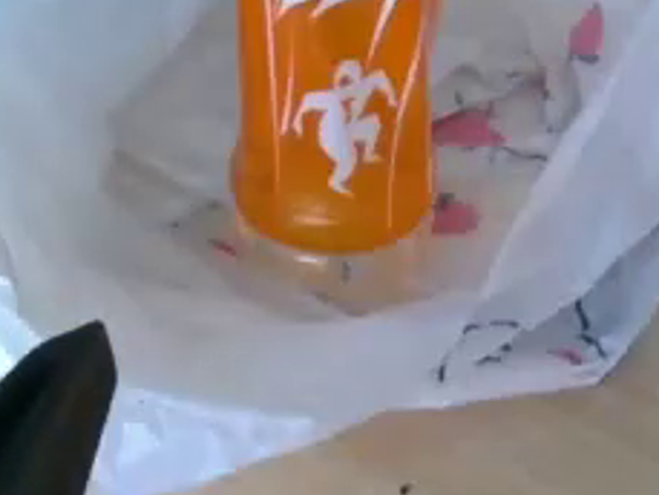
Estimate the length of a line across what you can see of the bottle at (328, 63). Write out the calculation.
Physical size ≈ 5.5 cm
Opposite edges: (240, 63), (430, 63)
Size in pixels = 430 − 240 = 190 px
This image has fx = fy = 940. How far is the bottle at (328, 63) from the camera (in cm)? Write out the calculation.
Distance from the camera = focal length × physical size ÷ size in pixels = 940 × 5.5 ÷ 190 = 27.2 cm
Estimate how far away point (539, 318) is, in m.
0.29
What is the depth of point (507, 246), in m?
0.28
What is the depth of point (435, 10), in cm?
26.9
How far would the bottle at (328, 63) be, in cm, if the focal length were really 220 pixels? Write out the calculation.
Distance from the camera = focal length × physical size ÷ size in pixels = 220 × 5.5 ÷ 190 = 6.4 cm
